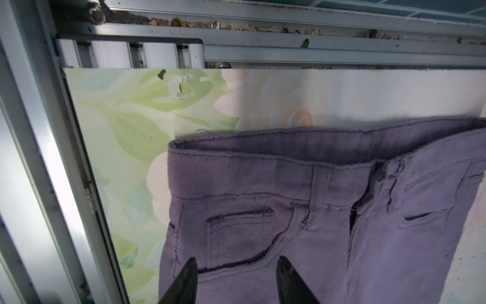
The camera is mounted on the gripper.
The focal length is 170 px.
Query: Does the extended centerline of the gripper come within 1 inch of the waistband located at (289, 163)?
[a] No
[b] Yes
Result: [a] No
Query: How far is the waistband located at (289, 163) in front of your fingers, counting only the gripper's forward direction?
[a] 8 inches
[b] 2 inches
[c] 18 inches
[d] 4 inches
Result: [b] 2 inches
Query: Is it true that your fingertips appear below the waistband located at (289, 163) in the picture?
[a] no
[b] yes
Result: [b] yes
